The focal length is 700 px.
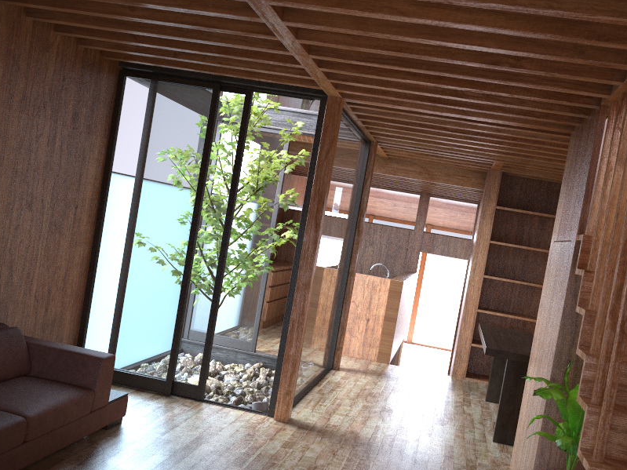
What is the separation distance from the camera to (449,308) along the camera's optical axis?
1213cm

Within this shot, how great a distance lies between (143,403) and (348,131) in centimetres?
265

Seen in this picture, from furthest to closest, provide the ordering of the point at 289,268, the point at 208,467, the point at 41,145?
the point at 289,268 → the point at 41,145 → the point at 208,467

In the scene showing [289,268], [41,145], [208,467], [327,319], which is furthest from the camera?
[289,268]

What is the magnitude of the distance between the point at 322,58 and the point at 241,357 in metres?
4.08

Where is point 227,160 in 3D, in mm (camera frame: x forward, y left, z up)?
(5060, 612, 534)

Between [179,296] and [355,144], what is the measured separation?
2121mm

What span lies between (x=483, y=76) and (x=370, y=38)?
0.64 meters

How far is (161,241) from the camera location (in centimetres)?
510

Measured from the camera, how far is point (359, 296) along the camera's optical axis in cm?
773

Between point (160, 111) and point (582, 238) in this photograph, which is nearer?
point (582, 238)

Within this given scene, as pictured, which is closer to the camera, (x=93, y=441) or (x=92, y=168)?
(x=93, y=441)

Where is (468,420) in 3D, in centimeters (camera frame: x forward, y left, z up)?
(573, -130, -155)

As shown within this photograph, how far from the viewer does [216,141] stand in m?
5.08

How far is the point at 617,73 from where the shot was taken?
3.16m

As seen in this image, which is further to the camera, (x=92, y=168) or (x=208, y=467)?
(x=92, y=168)

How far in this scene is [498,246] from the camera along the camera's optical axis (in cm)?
778

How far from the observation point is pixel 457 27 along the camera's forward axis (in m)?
2.80

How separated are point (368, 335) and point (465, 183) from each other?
6.77 ft

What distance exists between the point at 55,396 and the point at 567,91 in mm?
3052

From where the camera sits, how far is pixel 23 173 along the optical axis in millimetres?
4286

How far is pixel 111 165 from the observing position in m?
5.19

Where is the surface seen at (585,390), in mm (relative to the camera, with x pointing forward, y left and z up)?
(2884, -1155, -661)
